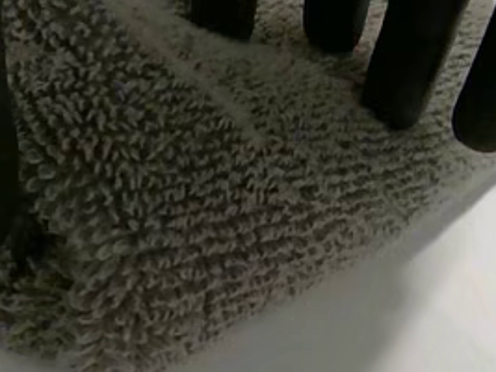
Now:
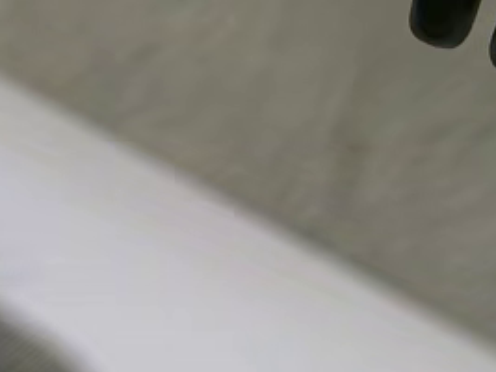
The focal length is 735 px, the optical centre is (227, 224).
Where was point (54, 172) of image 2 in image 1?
out of view
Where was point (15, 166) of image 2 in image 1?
out of view
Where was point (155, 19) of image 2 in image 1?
out of view
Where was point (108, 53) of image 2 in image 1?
out of view
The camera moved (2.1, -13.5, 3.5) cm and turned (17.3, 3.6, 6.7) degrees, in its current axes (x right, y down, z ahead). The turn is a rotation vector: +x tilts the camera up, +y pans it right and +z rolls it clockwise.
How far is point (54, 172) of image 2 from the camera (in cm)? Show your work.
Same point in image 1: out of view, so can't triangulate
Depth by eye ≈ 62.4 cm
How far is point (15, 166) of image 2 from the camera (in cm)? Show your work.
Same point in image 1: out of view, so can't triangulate
Depth by eye ≈ 59.9 cm
